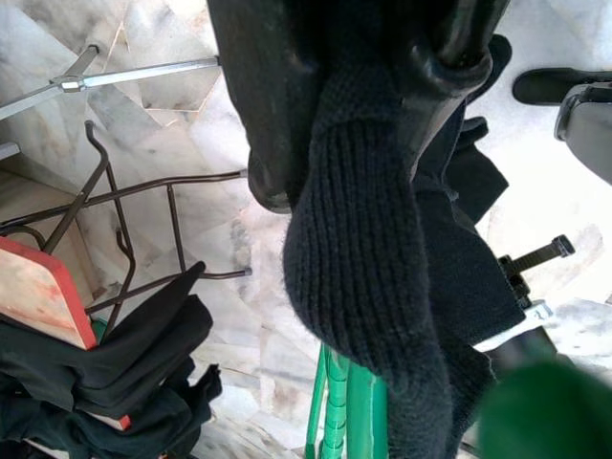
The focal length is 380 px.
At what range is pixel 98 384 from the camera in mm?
689

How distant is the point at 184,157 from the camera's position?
112.2 cm

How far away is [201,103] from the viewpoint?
100.0cm

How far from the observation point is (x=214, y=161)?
1.089 meters

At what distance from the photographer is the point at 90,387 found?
698 millimetres

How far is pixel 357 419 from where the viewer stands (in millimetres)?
79

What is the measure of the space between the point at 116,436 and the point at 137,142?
810mm

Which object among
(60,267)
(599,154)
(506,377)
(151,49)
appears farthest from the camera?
(151,49)

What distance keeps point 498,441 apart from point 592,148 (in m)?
0.329

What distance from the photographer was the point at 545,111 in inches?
28.83

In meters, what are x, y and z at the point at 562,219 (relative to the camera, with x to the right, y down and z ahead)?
(0.570, -0.039, 0.834)

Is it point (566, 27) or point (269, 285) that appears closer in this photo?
point (566, 27)

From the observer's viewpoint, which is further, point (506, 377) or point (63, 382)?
point (63, 382)

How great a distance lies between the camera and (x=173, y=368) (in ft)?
2.674

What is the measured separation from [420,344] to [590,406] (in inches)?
3.75

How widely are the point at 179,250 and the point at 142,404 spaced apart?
45.9 centimetres

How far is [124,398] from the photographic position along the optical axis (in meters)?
0.752

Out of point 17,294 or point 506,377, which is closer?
point 506,377

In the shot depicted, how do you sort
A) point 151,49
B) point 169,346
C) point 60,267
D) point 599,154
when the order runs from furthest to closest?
point 151,49, point 169,346, point 60,267, point 599,154

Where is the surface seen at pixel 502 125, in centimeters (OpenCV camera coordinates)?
(40.5, -22.9, 77.5)

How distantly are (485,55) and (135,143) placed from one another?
49.63 inches

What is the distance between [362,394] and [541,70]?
830 millimetres

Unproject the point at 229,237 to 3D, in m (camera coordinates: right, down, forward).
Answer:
(-0.249, 0.002, 1.247)
